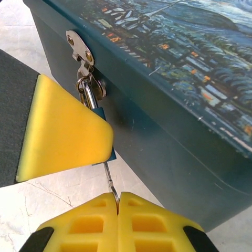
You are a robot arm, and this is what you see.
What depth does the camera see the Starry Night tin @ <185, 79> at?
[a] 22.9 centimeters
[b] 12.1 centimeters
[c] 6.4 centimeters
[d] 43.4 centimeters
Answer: c
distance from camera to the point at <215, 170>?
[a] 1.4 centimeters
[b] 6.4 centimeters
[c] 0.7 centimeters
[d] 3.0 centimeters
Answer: b
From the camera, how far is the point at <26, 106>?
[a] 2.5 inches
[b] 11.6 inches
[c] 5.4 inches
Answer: a
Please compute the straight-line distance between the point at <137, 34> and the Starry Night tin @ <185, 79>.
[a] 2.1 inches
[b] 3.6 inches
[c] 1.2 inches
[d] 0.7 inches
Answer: c
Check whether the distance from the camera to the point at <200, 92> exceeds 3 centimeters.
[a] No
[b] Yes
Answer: b
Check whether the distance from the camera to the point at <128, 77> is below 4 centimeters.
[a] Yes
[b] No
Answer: b
